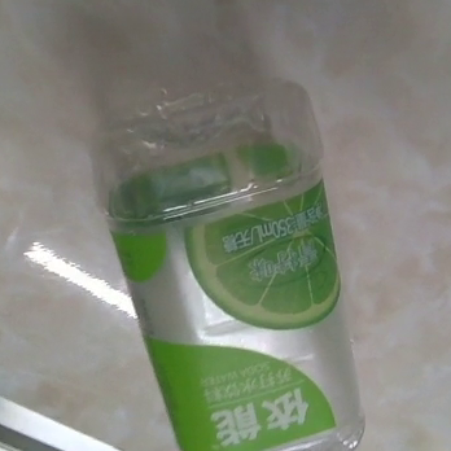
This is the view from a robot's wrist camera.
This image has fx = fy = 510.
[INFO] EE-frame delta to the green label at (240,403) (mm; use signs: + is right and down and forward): (+9, +34, +28)
